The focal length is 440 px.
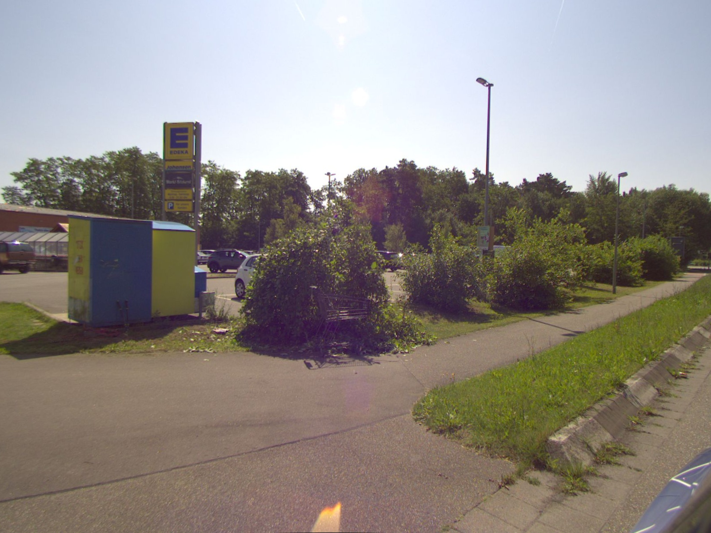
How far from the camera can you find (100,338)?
7.58 metres

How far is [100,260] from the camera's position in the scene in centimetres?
811

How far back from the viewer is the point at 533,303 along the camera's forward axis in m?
17.1

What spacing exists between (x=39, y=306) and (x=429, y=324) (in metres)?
9.81

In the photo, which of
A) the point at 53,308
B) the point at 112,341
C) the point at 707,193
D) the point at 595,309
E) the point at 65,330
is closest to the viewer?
the point at 112,341

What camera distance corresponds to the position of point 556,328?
10911 millimetres

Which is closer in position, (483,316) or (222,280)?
(483,316)

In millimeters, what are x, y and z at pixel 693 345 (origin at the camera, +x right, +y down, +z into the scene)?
(5727, 1293, 7841)

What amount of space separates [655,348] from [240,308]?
719 centimetres

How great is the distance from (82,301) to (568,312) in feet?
44.1

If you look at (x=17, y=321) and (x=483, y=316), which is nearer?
(x=17, y=321)

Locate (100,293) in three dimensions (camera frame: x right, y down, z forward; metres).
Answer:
(-4.84, 0.49, 8.11)

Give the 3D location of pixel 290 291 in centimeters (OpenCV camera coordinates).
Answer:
(-124, 46, 834)

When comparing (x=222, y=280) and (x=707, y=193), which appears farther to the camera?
(x=707, y=193)

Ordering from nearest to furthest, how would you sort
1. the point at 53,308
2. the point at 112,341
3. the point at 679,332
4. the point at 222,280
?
1. the point at 112,341
2. the point at 679,332
3. the point at 53,308
4. the point at 222,280

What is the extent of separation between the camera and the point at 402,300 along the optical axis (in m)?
14.8

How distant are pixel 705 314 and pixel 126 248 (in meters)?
13.5

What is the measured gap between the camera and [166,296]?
31.0 feet

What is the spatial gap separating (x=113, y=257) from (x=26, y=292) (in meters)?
8.53

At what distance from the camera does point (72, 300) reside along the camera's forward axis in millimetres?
8729

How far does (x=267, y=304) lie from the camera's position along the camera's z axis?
8.57 m

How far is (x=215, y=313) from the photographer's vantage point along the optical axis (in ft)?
33.0

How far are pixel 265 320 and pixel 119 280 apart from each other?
9.59 ft
